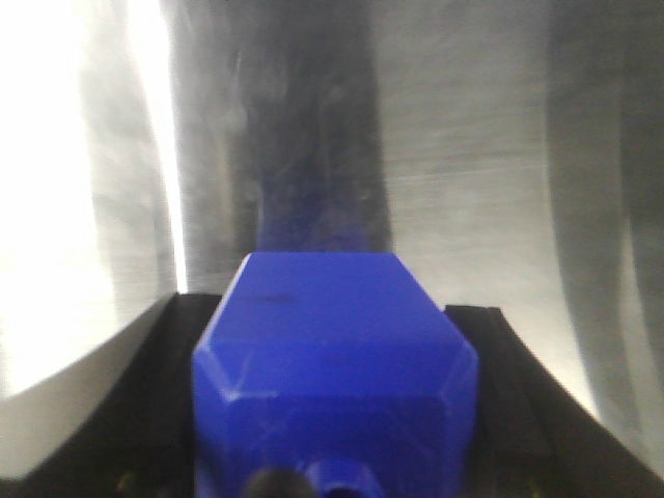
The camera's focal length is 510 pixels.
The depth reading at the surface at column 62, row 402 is 7.5 centimetres.
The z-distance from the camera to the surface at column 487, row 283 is 17.3 centimetres.
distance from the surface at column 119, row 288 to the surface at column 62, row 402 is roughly 10.8 centimetres
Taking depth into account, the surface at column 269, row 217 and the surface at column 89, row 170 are 6.0 centimetres apart.
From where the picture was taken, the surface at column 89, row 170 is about 17.0 centimetres away.
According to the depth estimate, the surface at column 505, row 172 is 16.9 centimetres from the camera.
